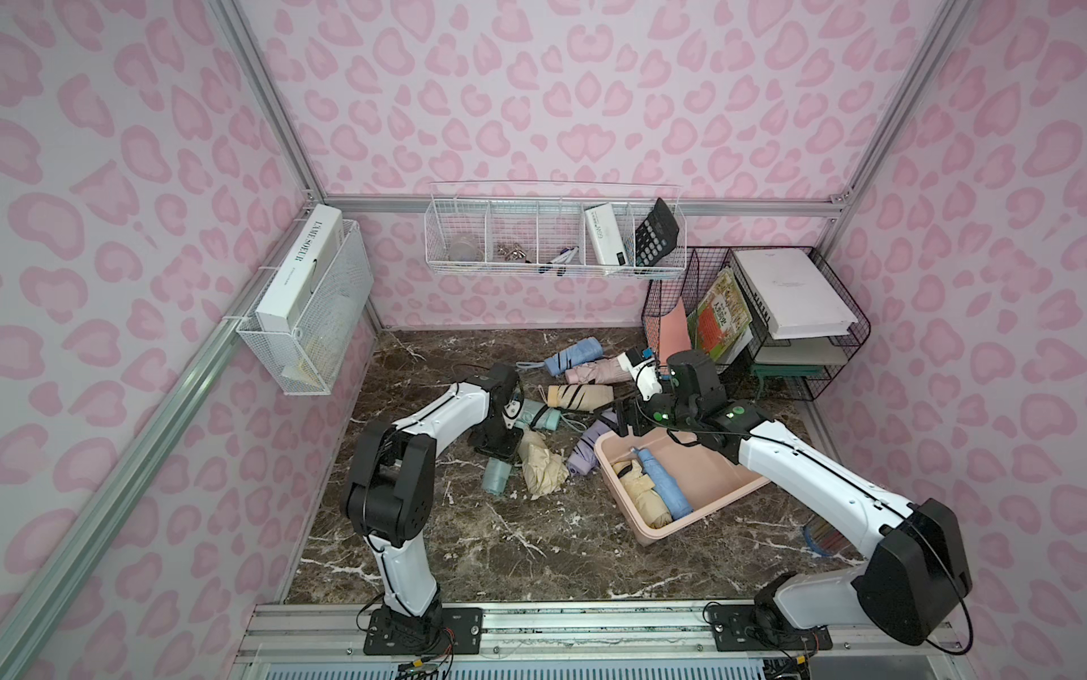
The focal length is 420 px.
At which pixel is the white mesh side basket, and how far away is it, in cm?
(297, 331), 69.7 cm
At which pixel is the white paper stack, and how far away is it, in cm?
(796, 299), 95.0 cm
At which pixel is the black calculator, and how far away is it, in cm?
(655, 237), 93.5 cm
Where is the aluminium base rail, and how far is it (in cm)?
(673, 633), 75.2 cm
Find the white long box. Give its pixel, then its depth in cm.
(279, 309), 66.4 cm
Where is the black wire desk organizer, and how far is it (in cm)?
(787, 313), 91.5 cm
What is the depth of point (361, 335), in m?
1.204
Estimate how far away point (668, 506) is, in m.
0.837
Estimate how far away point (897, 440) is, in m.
0.871
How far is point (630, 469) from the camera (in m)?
0.881
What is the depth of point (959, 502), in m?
0.739
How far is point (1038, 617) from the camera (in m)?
0.618
